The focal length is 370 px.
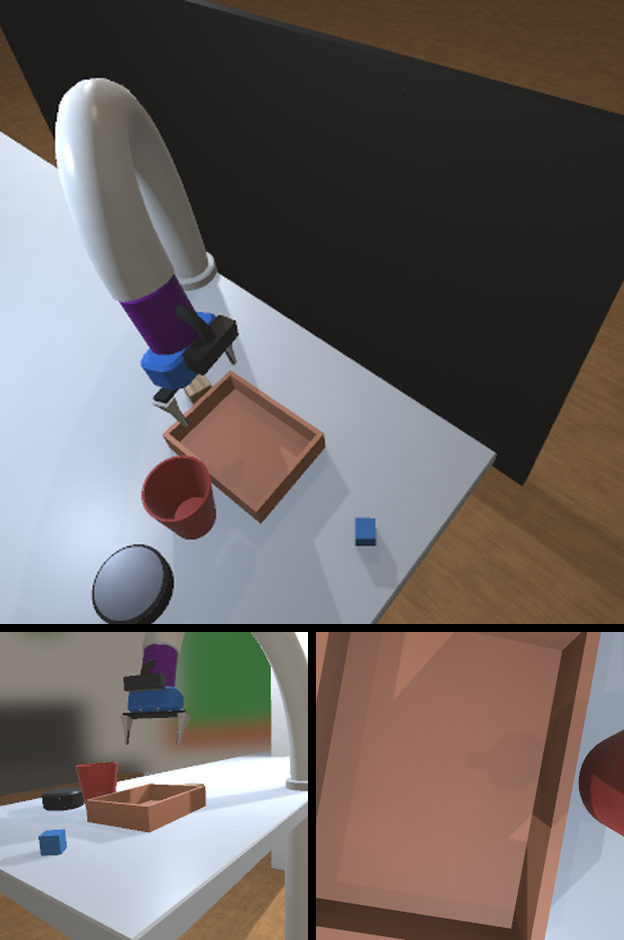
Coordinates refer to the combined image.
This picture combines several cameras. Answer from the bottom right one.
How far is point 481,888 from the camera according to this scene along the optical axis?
207mm

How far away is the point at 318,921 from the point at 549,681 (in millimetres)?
174

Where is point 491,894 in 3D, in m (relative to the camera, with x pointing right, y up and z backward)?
(0.012, -0.061, -0.208)

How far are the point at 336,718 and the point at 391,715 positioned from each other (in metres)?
0.03

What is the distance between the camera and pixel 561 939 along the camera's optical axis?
0.22m

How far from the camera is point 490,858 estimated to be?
207 millimetres

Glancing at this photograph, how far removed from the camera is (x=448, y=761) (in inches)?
8.02

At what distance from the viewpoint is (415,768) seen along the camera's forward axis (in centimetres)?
20.2

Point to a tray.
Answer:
(432,780)

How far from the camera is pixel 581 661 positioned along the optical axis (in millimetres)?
176

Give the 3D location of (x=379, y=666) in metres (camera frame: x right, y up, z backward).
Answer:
(-0.050, 0.066, -0.198)

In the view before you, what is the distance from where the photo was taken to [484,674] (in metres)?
0.20

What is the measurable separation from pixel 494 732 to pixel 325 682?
0.09 m

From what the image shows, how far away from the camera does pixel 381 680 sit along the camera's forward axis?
0.651ft

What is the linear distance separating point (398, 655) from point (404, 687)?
0.02 m
